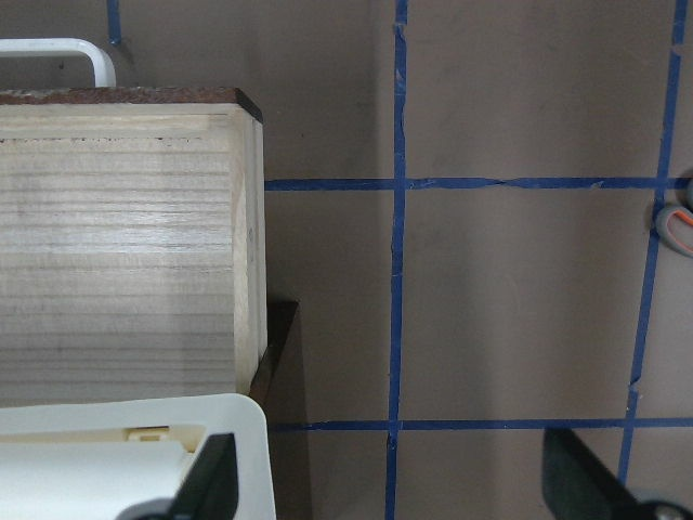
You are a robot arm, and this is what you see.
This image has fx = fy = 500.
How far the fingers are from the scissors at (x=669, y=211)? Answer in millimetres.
about 415 mm

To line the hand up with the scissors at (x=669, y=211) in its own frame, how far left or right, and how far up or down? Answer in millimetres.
276 mm to the right / 68 mm up

